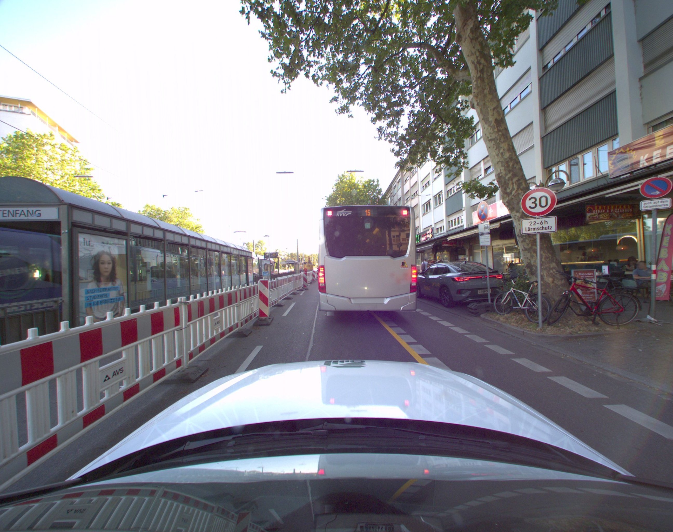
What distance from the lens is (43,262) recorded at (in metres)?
6.04

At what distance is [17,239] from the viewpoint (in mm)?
5544

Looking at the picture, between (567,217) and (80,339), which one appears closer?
(80,339)

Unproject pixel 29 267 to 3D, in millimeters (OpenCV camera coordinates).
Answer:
(-7055, 57, 5703)

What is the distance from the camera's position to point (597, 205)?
951 centimetres

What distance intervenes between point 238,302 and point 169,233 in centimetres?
395

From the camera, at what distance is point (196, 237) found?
931 centimetres

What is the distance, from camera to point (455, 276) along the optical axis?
8.48 metres

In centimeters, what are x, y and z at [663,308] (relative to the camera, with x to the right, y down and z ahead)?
(840, 114, 656)

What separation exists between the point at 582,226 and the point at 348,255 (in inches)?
491

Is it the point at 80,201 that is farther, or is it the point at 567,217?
the point at 567,217

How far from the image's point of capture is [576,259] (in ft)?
54.5

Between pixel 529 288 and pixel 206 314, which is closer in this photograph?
pixel 206 314

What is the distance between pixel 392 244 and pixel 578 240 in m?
17.5

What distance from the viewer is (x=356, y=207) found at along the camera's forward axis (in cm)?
646

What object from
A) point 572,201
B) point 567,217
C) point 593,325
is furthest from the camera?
point 567,217

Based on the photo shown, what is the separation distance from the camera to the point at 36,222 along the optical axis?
4.48 m

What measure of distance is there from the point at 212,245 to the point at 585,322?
1200 centimetres

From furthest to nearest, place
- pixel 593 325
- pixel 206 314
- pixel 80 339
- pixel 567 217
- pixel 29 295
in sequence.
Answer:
pixel 567 217 → pixel 29 295 → pixel 593 325 → pixel 80 339 → pixel 206 314

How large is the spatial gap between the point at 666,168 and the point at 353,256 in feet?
26.3

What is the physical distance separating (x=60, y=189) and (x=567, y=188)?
16218mm

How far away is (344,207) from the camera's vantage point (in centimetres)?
644

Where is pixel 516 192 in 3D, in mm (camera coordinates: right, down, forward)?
(4127, -1664, 5934)
